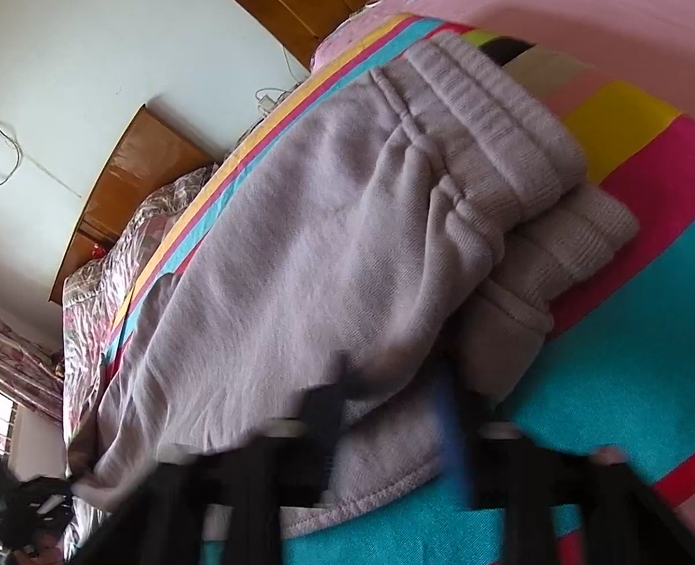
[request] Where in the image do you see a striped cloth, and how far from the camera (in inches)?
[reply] (677, 327), 3.5 in
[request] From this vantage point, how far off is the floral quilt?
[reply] 60.0 in
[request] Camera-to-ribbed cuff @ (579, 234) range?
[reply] 4.4 in
